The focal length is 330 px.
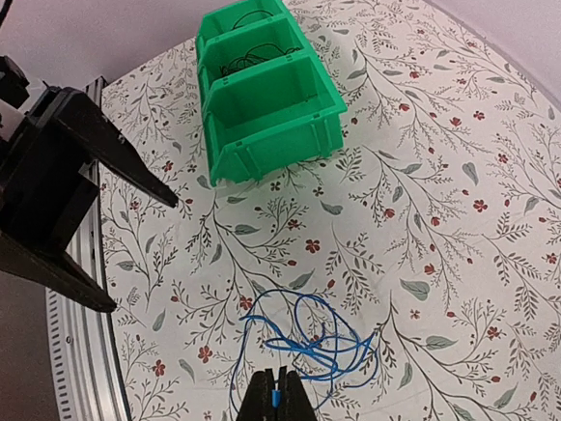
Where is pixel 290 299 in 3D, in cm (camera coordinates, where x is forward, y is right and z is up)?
(33.8, 1.0, -9.4)

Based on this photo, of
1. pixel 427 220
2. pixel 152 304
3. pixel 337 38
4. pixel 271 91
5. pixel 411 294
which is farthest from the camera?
pixel 337 38

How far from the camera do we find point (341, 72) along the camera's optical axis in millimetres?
476

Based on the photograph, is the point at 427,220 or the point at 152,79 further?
the point at 152,79

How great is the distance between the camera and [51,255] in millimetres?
139

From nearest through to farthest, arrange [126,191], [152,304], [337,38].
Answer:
1. [152,304]
2. [126,191]
3. [337,38]

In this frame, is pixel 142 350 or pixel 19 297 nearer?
pixel 142 350

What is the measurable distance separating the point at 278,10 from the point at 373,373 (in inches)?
21.70

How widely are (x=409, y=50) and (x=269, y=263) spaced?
405 mm

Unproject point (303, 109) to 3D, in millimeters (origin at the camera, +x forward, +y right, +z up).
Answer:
(452, 33, 143)

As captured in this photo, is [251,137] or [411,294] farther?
[251,137]

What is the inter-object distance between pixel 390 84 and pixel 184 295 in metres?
0.403

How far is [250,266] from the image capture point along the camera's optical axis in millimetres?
366

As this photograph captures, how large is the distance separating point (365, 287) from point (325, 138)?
172 millimetres

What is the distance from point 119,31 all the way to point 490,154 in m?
0.770

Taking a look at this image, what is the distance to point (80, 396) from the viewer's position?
331 mm

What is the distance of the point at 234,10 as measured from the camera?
0.528 meters

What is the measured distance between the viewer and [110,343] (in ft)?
1.180

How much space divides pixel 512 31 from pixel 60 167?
62.8cm

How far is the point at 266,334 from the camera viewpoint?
0.325 metres

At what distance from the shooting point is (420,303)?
30.2 cm

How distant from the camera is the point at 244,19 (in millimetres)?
549

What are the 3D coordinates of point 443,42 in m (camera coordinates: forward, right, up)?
(0.464, 0.279, 0.286)
